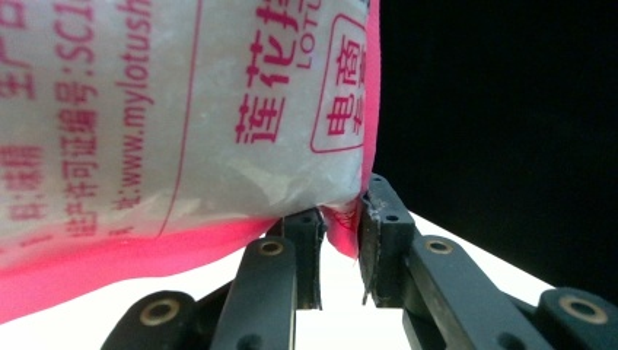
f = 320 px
[request] camera to the surface at (233, 302) distance pls
[reply] About 5.6 cm.
[request] I'd like the distance from the camera to the bag at (182, 110).
[reply] About 5.7 cm.
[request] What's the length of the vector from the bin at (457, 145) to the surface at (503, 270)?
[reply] Not in frame.
